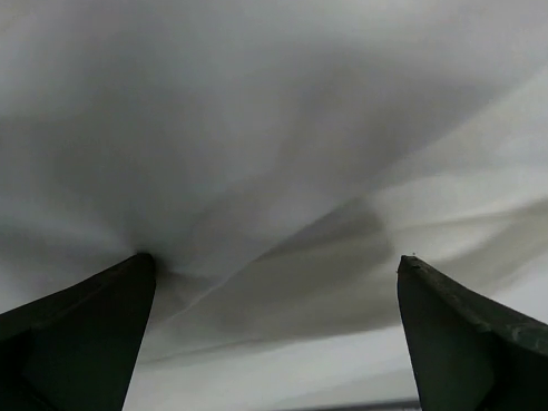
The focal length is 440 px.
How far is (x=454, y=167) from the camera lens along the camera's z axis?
14.3 cm

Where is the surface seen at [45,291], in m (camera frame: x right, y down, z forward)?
(-0.079, 0.030, 0.153)

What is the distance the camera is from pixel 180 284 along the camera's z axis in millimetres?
162

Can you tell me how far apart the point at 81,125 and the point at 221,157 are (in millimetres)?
36

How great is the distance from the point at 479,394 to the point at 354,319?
123 millimetres

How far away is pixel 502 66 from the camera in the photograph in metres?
0.12

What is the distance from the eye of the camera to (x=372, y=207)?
150 millimetres

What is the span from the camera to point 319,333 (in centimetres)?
20.8

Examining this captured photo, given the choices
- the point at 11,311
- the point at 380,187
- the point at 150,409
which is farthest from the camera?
the point at 150,409

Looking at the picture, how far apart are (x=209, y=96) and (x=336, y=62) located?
1.28 inches

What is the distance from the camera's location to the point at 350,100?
117 mm

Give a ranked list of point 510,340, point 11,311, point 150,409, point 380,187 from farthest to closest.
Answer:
point 150,409, point 380,187, point 11,311, point 510,340

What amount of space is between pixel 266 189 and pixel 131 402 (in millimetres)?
159

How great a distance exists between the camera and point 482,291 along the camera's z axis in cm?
20.4

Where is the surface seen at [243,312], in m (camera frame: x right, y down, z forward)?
(-0.013, 0.045, 0.183)

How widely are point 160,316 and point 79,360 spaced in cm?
7.6

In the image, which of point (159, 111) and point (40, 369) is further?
point (159, 111)

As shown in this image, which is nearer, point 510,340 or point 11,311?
point 510,340

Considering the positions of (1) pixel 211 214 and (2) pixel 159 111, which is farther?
(1) pixel 211 214

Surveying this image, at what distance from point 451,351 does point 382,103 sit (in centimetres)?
6.6

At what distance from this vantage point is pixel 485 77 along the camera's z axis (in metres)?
0.12

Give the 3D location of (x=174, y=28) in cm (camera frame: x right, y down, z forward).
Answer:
(-2.2, -3.8, 9.6)

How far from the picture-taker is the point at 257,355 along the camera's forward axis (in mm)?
214
